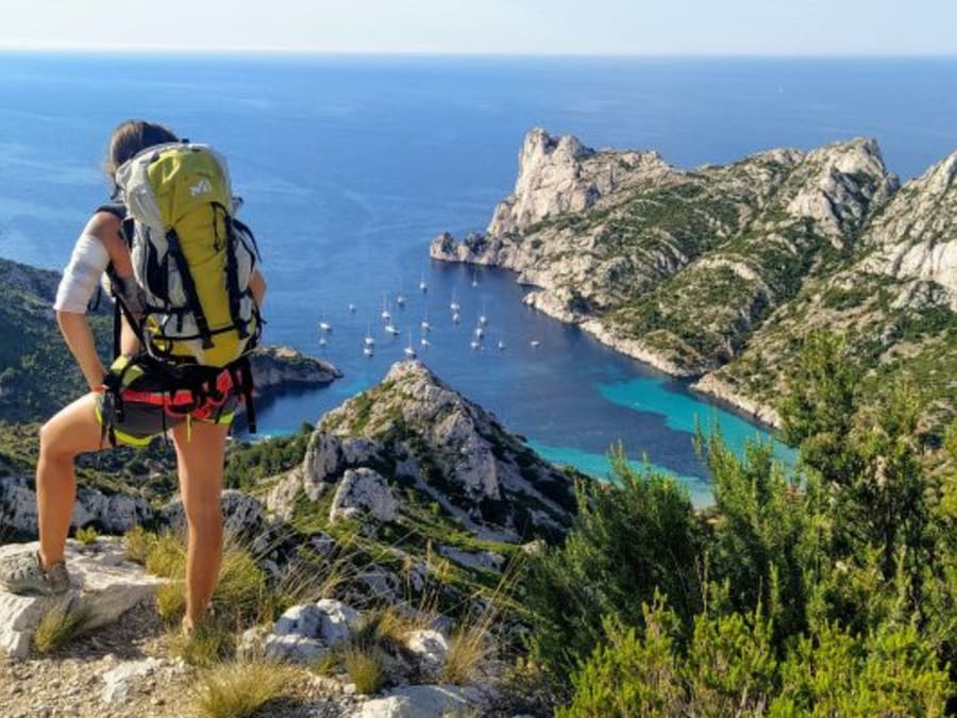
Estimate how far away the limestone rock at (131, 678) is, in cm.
485.2
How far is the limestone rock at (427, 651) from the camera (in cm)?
569.1
